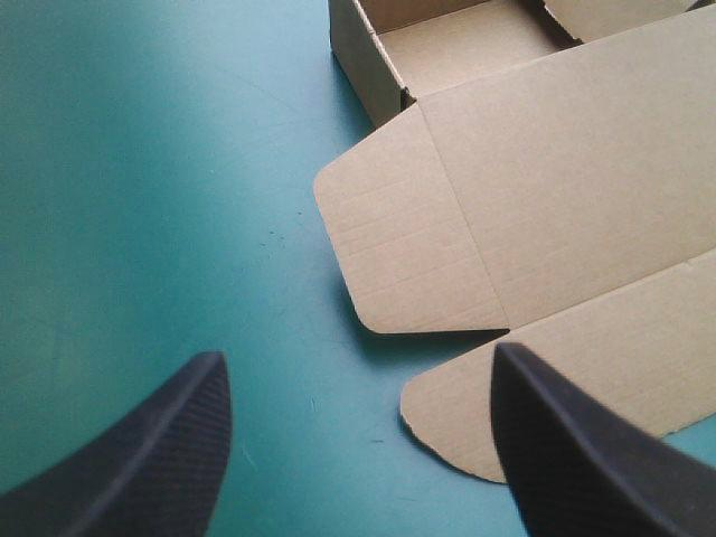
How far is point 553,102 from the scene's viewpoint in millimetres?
386

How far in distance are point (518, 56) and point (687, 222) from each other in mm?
258

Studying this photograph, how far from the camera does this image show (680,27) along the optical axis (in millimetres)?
396

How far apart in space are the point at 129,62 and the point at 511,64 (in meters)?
0.391

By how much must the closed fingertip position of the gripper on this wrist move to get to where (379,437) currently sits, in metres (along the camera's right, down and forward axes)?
(0.016, 0.101, 0.253)

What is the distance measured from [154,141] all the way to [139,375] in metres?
0.226

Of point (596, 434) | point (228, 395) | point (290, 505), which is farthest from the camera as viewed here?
point (290, 505)

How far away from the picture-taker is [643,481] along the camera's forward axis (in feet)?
0.222

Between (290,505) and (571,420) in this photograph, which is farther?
(290,505)

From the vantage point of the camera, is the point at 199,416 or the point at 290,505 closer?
the point at 199,416

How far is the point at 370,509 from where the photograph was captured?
35.1 cm

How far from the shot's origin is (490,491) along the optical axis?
0.353 meters

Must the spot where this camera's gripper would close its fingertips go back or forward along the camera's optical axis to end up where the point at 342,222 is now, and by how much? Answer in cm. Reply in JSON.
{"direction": "forward", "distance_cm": 25.9}

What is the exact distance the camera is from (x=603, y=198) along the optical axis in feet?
1.238

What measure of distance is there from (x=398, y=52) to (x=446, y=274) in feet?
0.975

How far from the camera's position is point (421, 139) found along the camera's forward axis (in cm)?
38.4

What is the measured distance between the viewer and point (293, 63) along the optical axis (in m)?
0.569

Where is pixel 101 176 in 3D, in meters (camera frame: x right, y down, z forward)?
(-0.227, -0.058, 0.501)

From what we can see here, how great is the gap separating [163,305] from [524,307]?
268mm

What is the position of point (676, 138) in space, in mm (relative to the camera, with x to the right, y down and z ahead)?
(222, -71, 385)

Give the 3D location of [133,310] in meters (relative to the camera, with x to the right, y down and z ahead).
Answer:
(-0.170, 0.054, 0.430)

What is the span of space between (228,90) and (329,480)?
1.236 feet

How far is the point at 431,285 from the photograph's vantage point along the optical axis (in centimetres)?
36.8

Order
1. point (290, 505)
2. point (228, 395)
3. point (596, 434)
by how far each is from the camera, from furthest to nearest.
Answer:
1. point (290, 505)
2. point (228, 395)
3. point (596, 434)

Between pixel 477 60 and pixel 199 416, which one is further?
pixel 477 60

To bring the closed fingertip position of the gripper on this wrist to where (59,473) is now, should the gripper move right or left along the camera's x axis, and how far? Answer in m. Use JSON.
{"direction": "left", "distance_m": 0.041}

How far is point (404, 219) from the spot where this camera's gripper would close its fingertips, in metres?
0.262
